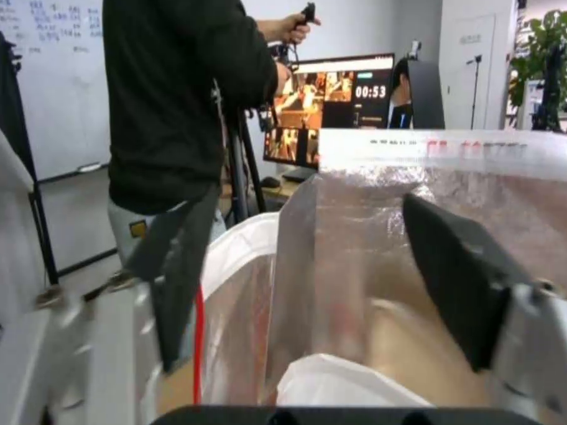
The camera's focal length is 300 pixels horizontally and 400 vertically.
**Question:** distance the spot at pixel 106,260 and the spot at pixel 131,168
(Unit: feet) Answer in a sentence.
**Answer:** As the crow flies, the spot at pixel 106,260 to the spot at pixel 131,168 is 5.9 feet.

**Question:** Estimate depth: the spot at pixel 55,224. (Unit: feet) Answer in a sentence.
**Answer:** The camera is separated from the spot at pixel 55,224 by 6.7 feet.

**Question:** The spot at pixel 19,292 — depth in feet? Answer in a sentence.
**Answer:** The spot at pixel 19,292 has a depth from the camera of 6.5 feet.

